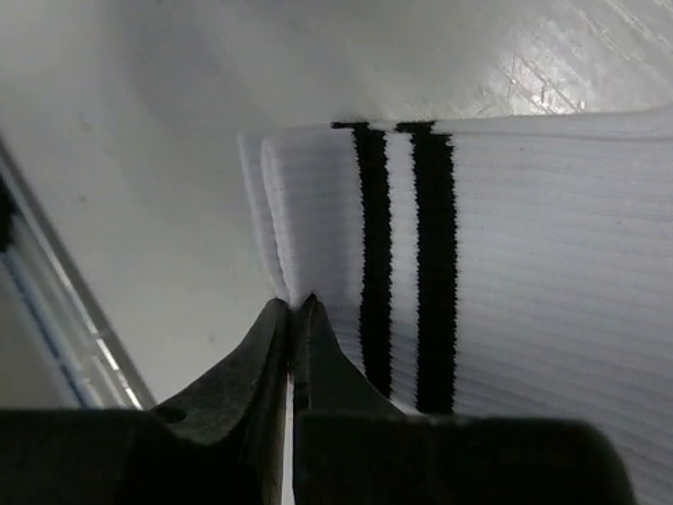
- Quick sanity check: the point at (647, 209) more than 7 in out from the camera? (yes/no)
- No
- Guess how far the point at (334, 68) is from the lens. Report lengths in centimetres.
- 14.2 cm
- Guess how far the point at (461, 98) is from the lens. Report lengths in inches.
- 4.8 in
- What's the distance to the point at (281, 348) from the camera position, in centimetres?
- 10.9 cm
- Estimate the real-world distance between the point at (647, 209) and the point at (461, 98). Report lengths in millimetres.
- 44 mm
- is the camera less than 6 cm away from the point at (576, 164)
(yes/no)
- No
